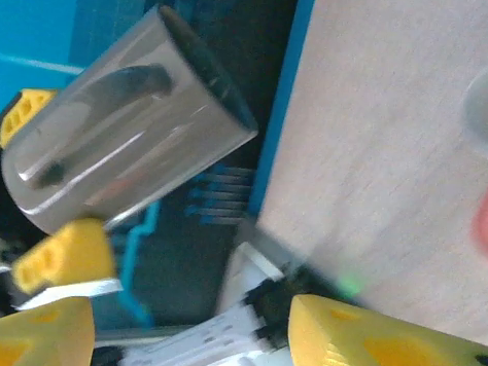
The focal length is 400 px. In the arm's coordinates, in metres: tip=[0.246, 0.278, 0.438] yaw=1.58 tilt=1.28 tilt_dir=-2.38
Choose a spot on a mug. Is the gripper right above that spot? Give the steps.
Mug: pixel (127, 120)
Going straight down, the gripper lands: right of the image
Gap right in the image ≈ -0.068 m
Gap up in the image ≈ 0.079 m
Image right, in the arm's axes = (cos(yaw), sin(yaw)) = (cos(1.58), sin(1.58)) = (-0.009, 1.000)
Image up, in the arm's axes = (-sin(yaw), cos(yaw)) = (-1.000, -0.009)
Move = gap right · image right + gap up · image up = -0.068 · (-0.009, 1.000) + 0.079 · (-1.000, -0.009) = (-0.078, -0.069) m
New position = tip + move = (0.246, 0.278) + (-0.078, -0.069) = (0.168, 0.209) m
Length of the move = √((-0.078)² + (-0.069)²) = 0.104 m
Lined up (within 0.02 m)? 0.104 ≥ 0.02, so no
